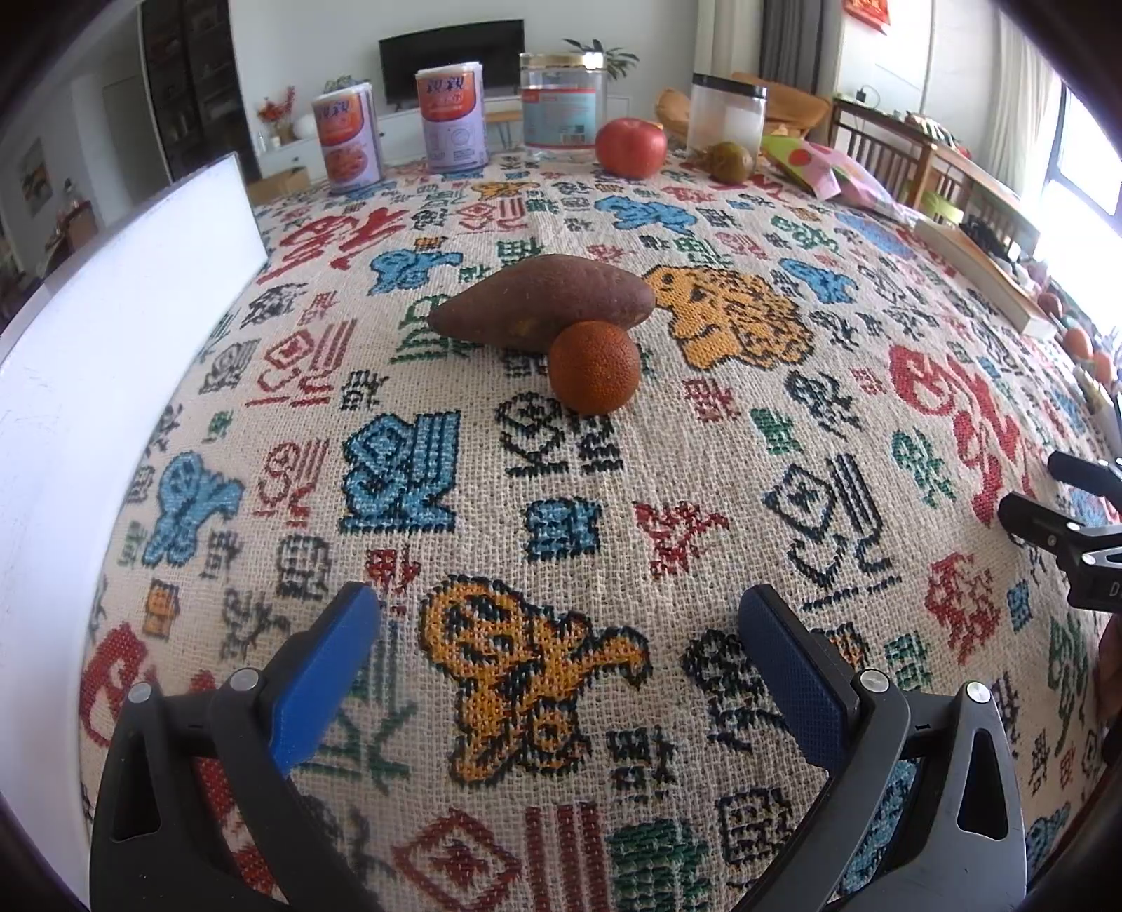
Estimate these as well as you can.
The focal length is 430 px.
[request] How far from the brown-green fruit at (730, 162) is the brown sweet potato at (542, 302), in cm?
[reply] Estimated: 34.0 cm.
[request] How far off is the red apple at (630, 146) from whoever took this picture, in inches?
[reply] About 11.8 in from the camera.
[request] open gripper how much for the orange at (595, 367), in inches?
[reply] About 1.2 in, judging by the image.
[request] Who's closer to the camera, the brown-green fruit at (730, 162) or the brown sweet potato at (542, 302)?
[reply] Pretty sure it's the brown sweet potato.
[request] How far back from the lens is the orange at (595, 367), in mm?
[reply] Estimated at 134 mm.
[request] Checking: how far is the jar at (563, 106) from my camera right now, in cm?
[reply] Looks like 31.5 cm.
